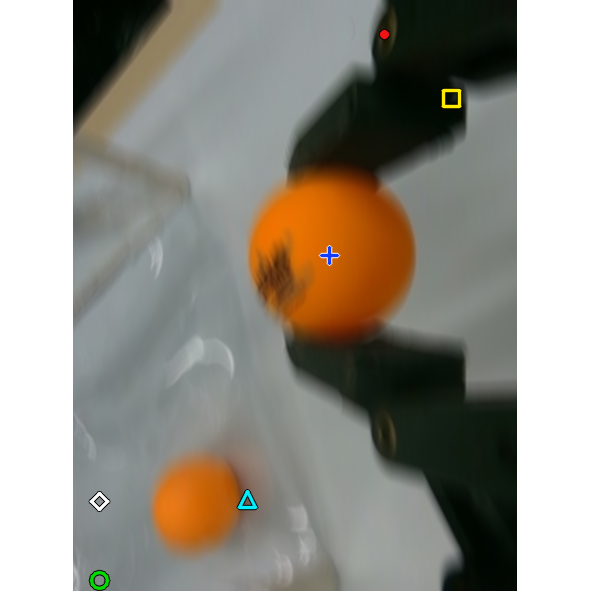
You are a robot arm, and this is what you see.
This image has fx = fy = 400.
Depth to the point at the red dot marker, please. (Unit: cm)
6 centimetres

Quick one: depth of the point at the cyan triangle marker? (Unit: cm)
20 centimetres

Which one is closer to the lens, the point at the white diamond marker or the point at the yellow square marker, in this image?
The point at the yellow square marker

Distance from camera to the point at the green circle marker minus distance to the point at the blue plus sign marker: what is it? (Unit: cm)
18 centimetres

